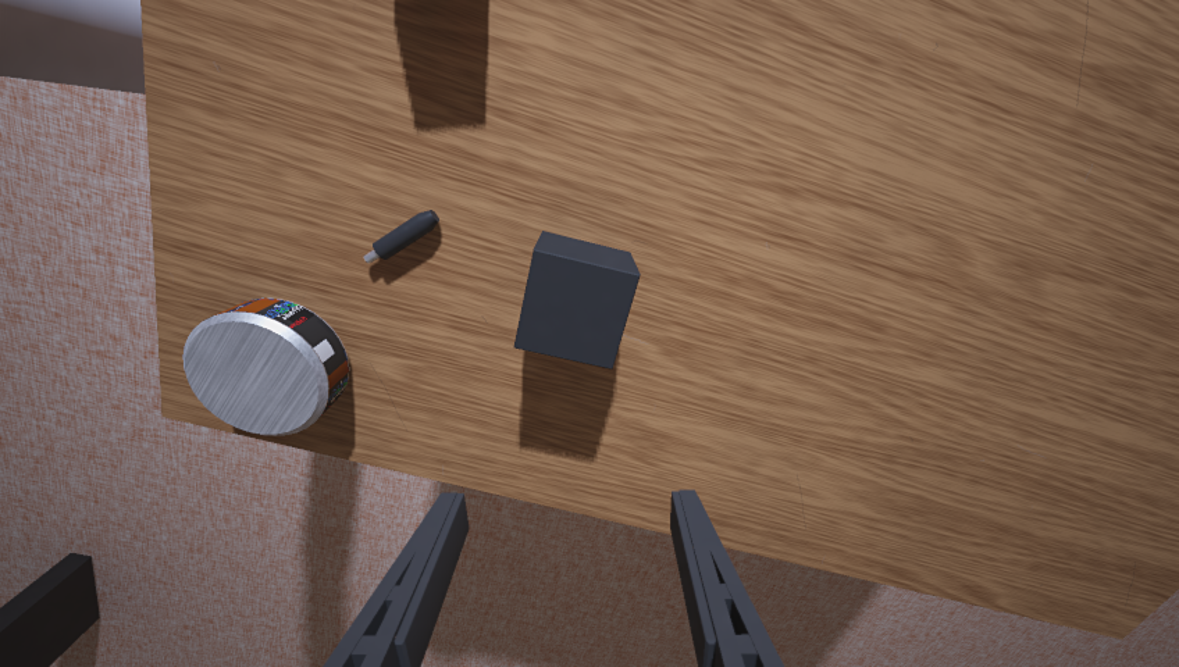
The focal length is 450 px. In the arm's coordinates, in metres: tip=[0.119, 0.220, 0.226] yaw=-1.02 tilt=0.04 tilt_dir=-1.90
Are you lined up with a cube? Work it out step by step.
Cube: pixel (576, 300)
Spot straight below the gripper: (576, 325)
Gap right in the image: about 0.001 m
Gap up in the image: about 0.013 m
Image right, in the arm's axes = (cos(yaw), sin(yaw)) = (cos(-1.02), sin(-1.02)) = (0.523, -0.852)
Image up, in the arm's axes = (-sin(yaw), cos(yaw)) = (0.852, 0.523)
Move = gap right * image right + gap up * image up = 0.001 * (0.523, -0.852) + 0.013 * (0.852, 0.523) = (0.012, 0.006) m
Target = tip + move = (0.119, 0.220) + (0.012, 0.006) = (0.131, 0.226) m
Distance to move = sqrt(0.012^2 + 0.006^2) = 0.013 m
Lined up (within 0.02 m)? 0.013 < 0.02, so yes
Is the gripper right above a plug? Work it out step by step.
Plug: pixel (403, 236)
Spot straight below the gripper: (576, 325)
Gap right in the image: about -0.099 m
Gap up in the image: about 0.042 m
Image right, in the arm's axes = (cos(yaw), sin(yaw)) = (cos(-1.02), sin(-1.02)) = (0.523, -0.852)
Image up, in the arm's axes = (-sin(yaw), cos(yaw)) = (0.852, 0.523)
Move = gap right * image right + gap up * image up = -0.099 * (0.523, -0.852) + 0.042 * (0.852, 0.523) = (-0.016, 0.106) m
Target = tip + move = (0.119, 0.220) + (-0.016, 0.106) = (0.103, 0.326) m
Distance to move = sqrt((-0.016)^2 + 0.106^2) = 0.107 m
Lined up (within 0.02 m)? 0.107 >= 0.02, so no
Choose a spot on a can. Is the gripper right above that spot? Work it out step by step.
Can: pixel (266, 366)
Spot straight below the gripper: (576, 325)
Gap right in the image: about -0.186 m
Gap up in the image: about -0.028 m
Image right, in the arm's axes = (cos(yaw), sin(yaw)) = (cos(-1.02), sin(-1.02)) = (0.523, -0.852)
Image up, in the arm's axes = (-sin(yaw), cos(yaw)) = (0.852, 0.523)
Move = gap right * image right + gap up * image up = -0.186 * (0.523, -0.852) + (-0.028) * (0.852, 0.523) = (-0.121, 0.144) m
Target = tip + move = (0.119, 0.220) + (-0.121, 0.144) = (-0.002, 0.364) m
Distance to move = sqrt((-0.121)^2 + 0.144^2) = 0.188 m
Lined up (within 0.02 m)? 0.188 >= 0.02, so no
